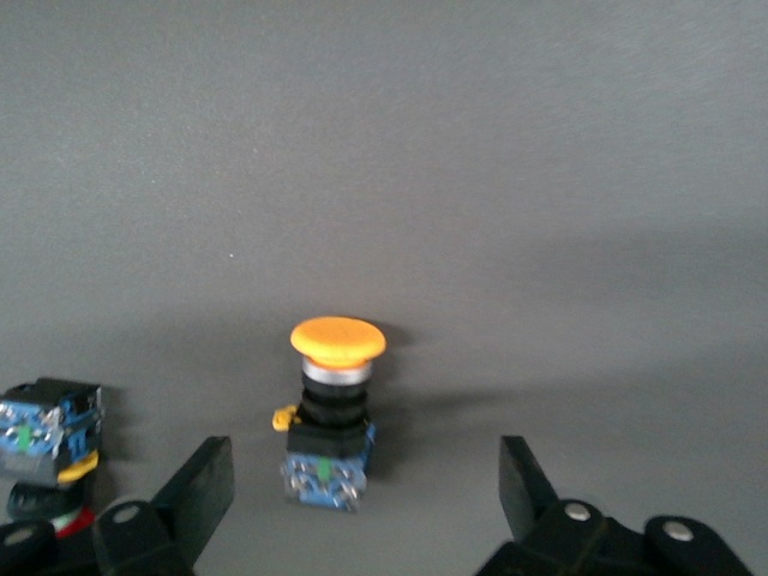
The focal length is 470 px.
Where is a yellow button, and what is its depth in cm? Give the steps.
Location: (337, 342)
Endpoints: (292, 343), (385, 343)
Apparent span = 385 − 292 = 93 px
Real span ≈ 3.9 cm
Distance from the camera = focal length × real span / apparent span = 470 × 3.9 / 93 = 19.7 cm
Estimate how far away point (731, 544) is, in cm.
21.7
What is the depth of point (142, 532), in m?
0.099
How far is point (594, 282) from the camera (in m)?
0.201
